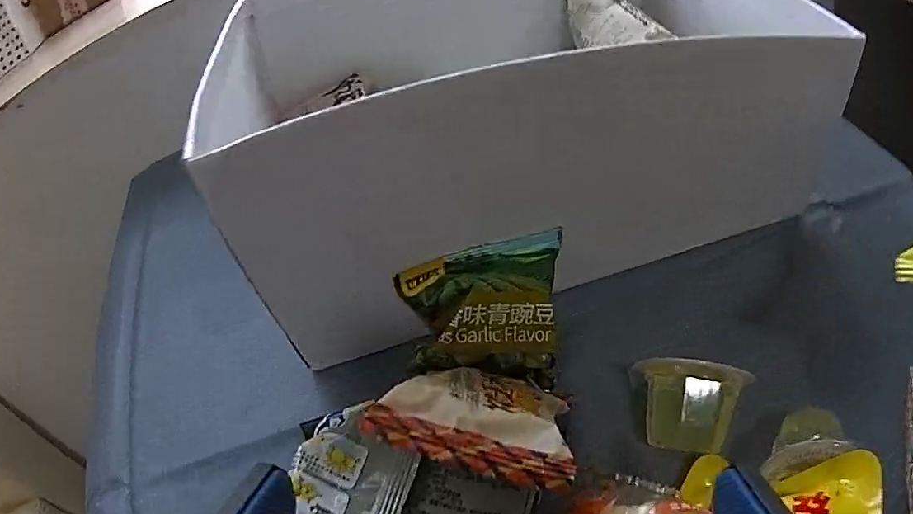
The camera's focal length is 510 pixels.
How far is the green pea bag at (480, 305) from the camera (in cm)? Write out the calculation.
True size ≈ 5.9 cm
Opposite edges: (402, 301), (553, 309)
Size in the image = √((553 − 402)² + (309 − 301)²) = 151 px
Depth = focal length × true size / size in the image = 510 × 5.9 / 151 = 19.9 cm
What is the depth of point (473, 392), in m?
0.149
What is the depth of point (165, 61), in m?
0.293
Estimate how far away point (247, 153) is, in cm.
12.8
